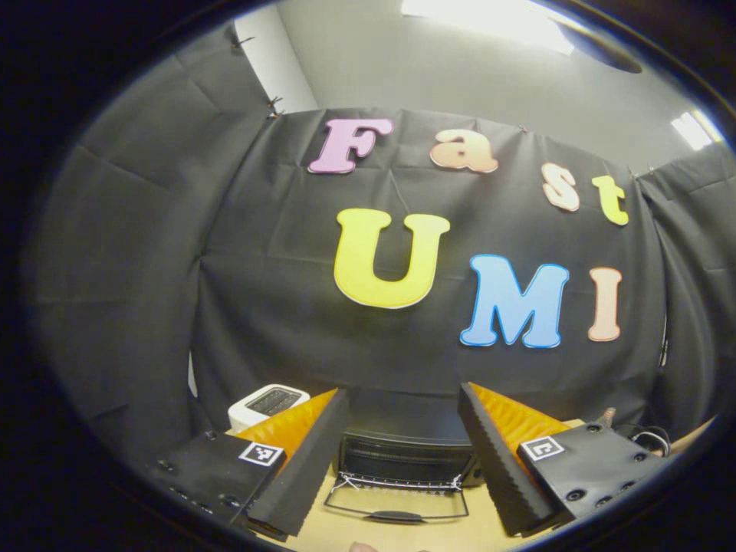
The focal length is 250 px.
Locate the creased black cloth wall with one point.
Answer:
[173,268]

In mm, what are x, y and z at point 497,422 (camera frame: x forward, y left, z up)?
(86, -59, -81)

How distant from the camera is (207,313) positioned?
2.395 ft

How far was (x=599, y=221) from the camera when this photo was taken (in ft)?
1.990

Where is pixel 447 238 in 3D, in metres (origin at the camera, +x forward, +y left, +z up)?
(0.707, -0.238, 0.130)

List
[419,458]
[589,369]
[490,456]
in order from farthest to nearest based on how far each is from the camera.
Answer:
[589,369] > [419,458] > [490,456]

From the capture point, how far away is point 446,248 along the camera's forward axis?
0.702 metres

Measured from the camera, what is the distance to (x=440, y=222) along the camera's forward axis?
2.335ft

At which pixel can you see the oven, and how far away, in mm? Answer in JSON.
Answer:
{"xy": [406, 456], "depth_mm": 410}

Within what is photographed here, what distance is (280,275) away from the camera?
74.3cm

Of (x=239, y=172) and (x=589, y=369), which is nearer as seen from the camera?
(x=589, y=369)

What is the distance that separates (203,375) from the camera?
2.363 feet

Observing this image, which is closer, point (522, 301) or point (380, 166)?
point (522, 301)

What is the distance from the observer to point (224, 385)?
72.5cm

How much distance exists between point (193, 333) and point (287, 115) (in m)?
1.127

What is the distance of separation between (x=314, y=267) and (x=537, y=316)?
716 mm

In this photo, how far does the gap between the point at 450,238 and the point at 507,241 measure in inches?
7.38

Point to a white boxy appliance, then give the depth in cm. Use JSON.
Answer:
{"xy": [267, 405], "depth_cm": 45.0}

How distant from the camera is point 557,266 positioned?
0.624 metres

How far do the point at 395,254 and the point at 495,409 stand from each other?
64.5 cm
